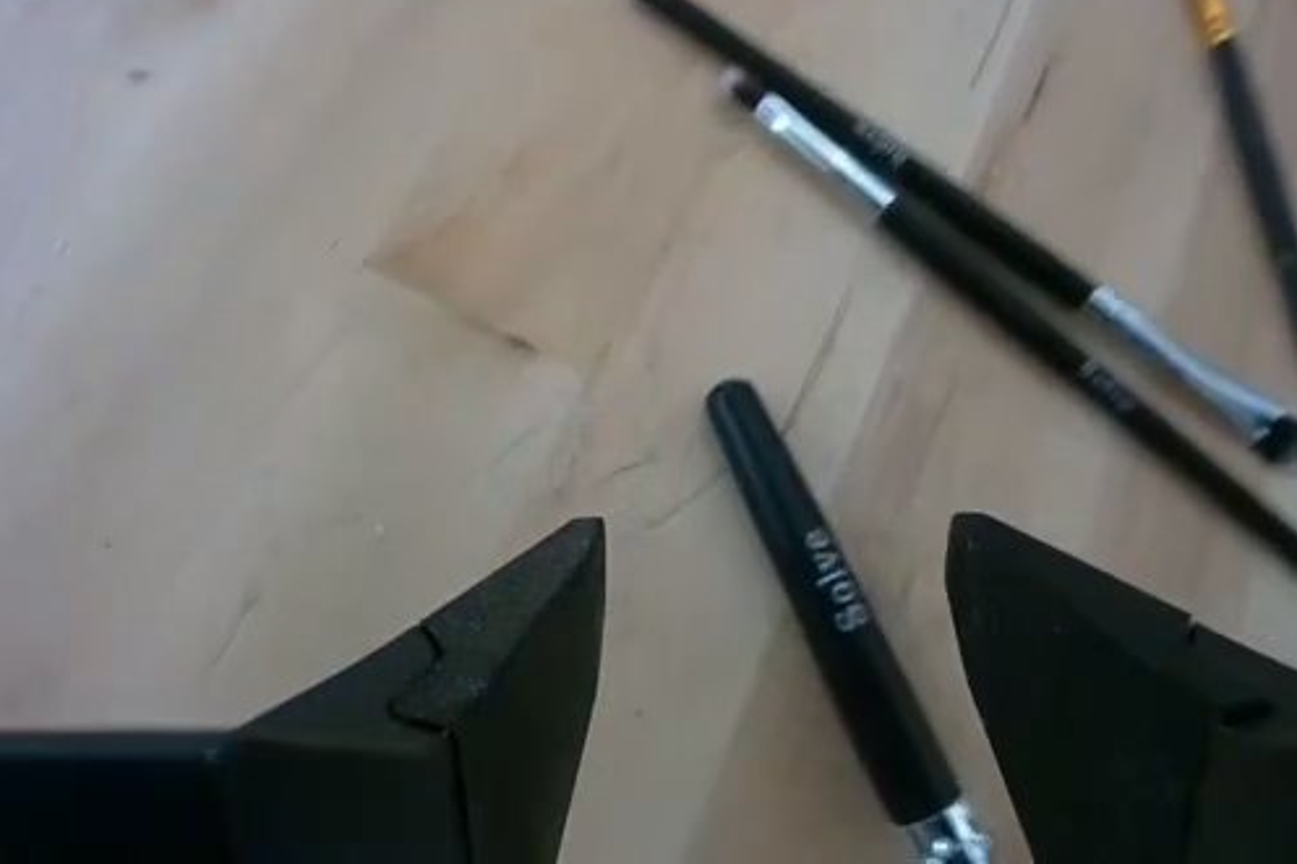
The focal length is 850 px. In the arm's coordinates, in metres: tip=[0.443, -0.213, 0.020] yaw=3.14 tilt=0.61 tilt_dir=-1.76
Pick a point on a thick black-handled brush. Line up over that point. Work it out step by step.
Thick black-handled brush: pixel (833, 609)
Spot straight below the gripper: (741, 564)
Offset right in the picture ~ 0.013 m
Offset up in the picture ~ -0.008 m
Picture right, in the arm's axes = (cos(yaw), sin(yaw)) = (cos(3.14), sin(3.14)) = (-1.000, 0.002)
Picture up, in the arm's axes = (-sin(yaw), cos(yaw)) = (-0.002, -1.000)
Move = offset right * picture right + offset up * picture up = 0.013 * (-1.000, 0.002) + (-0.008) * (-0.002, -1.000) = (-0.013, 0.008) m
New position = tip + move = (0.443, -0.213) + (-0.013, 0.008) = (0.430, -0.205) m
Distance to move = sqrt((-0.013)**2 + 0.008**2) = 0.015 m
Lined up before the move (within 0.02 m)? 0.015 < 0.02, so yes
